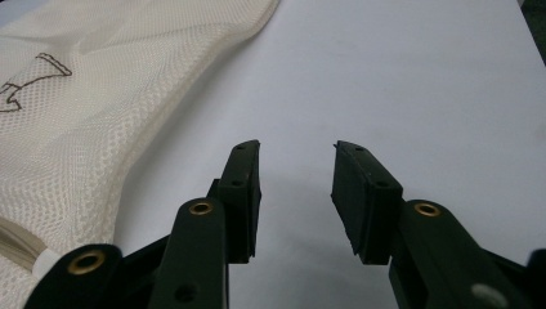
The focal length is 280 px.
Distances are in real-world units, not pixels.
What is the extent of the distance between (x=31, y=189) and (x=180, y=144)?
0.088 m

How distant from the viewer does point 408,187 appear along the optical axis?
141 millimetres

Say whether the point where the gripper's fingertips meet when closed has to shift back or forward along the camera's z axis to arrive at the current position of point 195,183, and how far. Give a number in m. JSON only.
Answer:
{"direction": "forward", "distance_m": 0.050}

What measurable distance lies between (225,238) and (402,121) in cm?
14.2

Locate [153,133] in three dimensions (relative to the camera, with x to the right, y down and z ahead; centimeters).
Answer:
(-7.6, -1.4, 18.0)

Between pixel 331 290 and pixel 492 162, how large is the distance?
0.349 feet

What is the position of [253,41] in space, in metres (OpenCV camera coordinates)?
(-0.017, -0.102, 0.250)

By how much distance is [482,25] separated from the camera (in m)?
0.217

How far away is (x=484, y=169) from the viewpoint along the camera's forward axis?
0.141 meters

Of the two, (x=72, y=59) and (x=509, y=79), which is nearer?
(x=509, y=79)

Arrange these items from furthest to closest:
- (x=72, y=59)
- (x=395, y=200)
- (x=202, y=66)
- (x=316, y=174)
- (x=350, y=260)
(x=72, y=59)
(x=202, y=66)
(x=316, y=174)
(x=350, y=260)
(x=395, y=200)

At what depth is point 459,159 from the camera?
0.147 m

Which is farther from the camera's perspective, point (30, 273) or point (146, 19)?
point (146, 19)

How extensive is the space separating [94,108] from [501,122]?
275 mm

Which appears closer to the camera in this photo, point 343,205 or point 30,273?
point 343,205

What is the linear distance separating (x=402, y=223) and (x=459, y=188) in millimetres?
89

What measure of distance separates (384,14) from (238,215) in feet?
0.814

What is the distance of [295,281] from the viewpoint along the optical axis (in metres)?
0.122

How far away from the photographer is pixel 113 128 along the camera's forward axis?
0.176m

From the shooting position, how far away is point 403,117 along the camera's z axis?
17.0 cm

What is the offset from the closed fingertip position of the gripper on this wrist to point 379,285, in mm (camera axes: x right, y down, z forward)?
(36, 46, 3)

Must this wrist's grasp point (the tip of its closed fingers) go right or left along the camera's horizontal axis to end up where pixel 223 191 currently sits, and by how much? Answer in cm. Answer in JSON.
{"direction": "left", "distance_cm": 2.2}

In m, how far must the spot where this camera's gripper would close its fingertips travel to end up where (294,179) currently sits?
0.042

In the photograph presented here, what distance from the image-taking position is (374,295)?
0.373ft

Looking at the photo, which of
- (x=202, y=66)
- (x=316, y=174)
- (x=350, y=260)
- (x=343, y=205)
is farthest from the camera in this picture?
(x=202, y=66)

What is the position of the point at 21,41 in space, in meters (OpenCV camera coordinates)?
(-0.258, -0.117, 0.286)

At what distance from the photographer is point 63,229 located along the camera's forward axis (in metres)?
0.144
